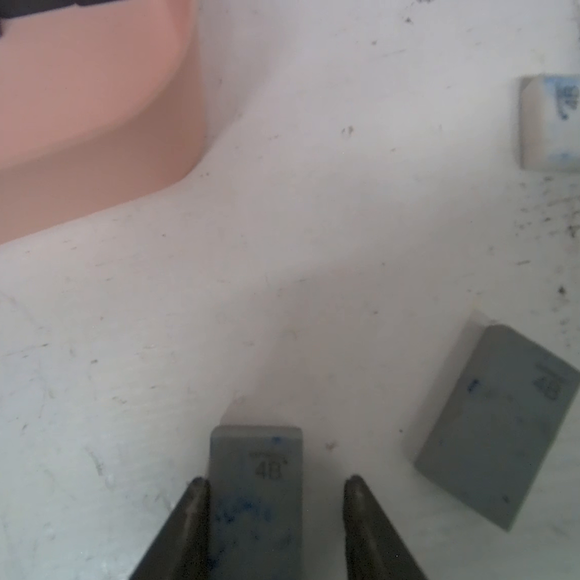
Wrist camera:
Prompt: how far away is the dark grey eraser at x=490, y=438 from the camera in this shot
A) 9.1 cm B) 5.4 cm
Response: A) 9.1 cm

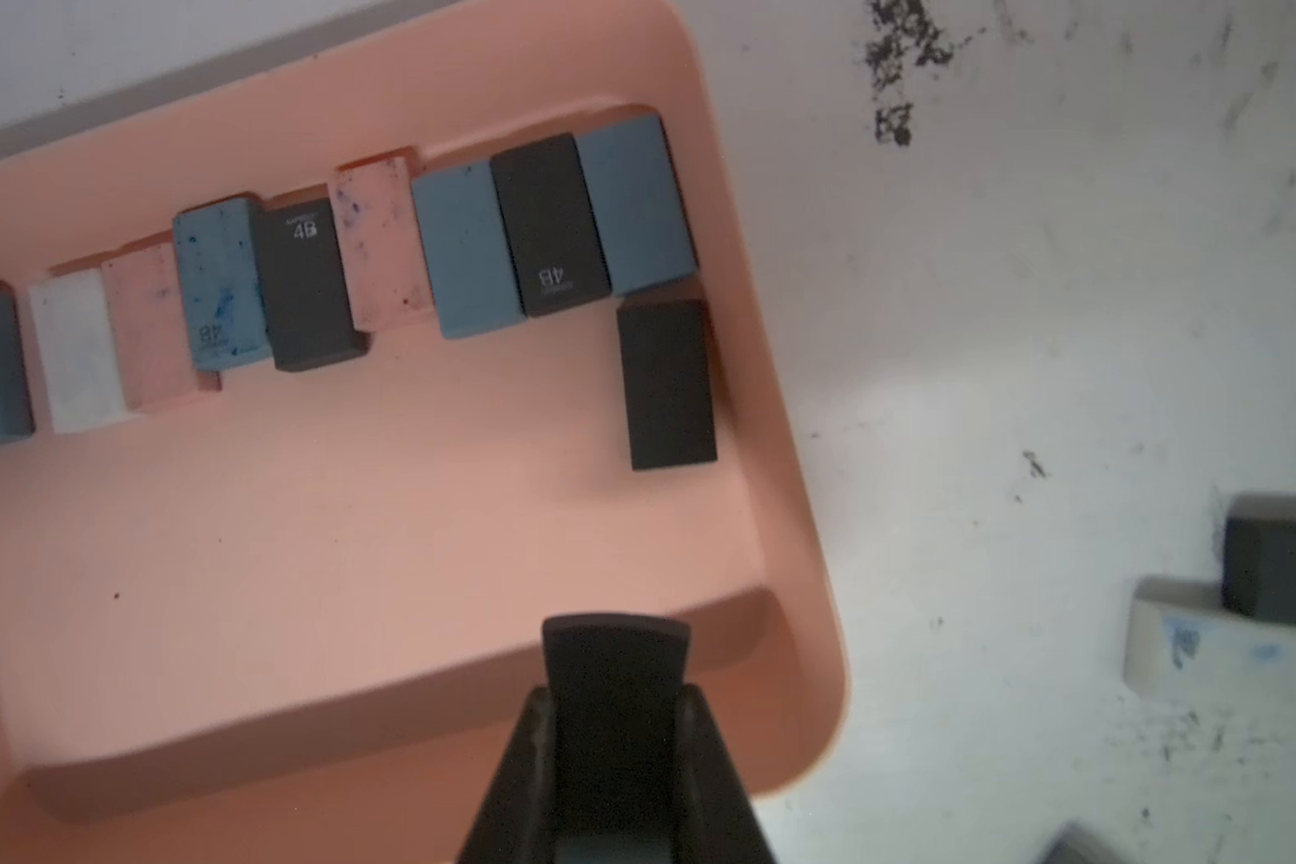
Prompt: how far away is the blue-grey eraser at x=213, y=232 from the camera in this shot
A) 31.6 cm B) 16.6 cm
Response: B) 16.6 cm

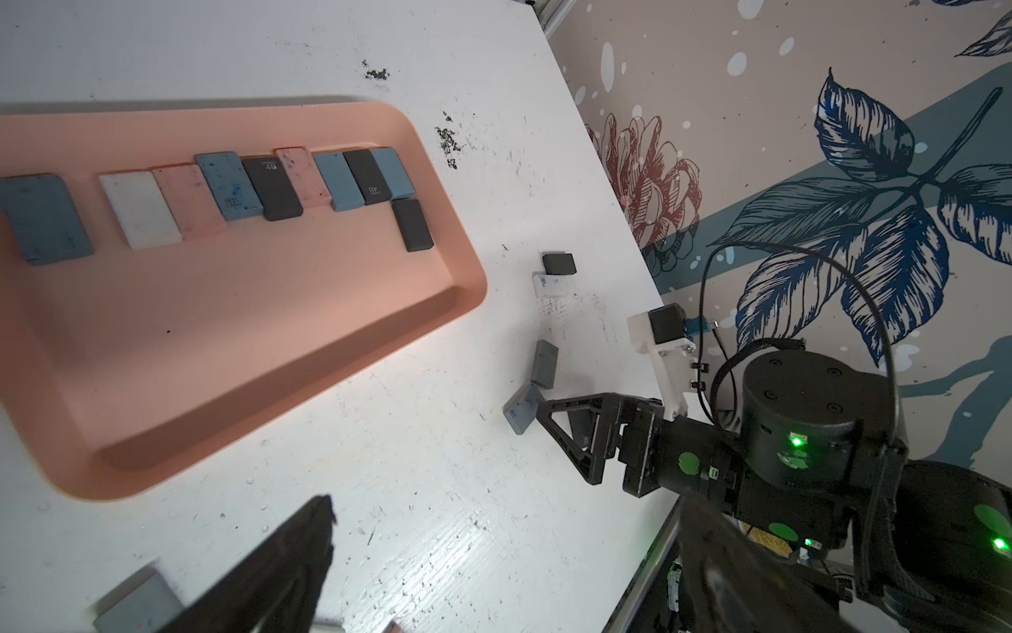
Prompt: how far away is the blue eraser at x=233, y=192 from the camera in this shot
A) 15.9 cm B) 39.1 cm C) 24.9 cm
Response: C) 24.9 cm

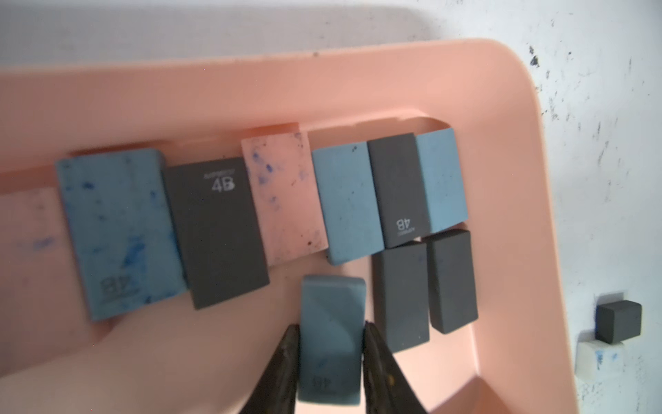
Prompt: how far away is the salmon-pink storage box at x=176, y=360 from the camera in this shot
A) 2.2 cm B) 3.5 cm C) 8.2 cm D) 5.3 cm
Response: C) 8.2 cm

